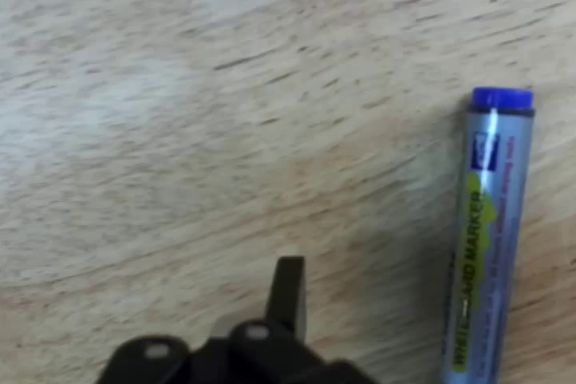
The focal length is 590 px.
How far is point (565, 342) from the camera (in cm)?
19.0
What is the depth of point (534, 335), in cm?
18.9
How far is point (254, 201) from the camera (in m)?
0.178
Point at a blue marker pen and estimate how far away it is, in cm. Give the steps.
Position in the image: (500, 119)
Edges: (455, 244), (514, 252)
Apparent size = sqrt((514 - 455)^2 + (252 - 244)^2) = 60 px
True size: about 1.7 cm
Distance from the camera = focal length * true size / apparent size = 590 * 1.7 / 60 = 16.7 cm
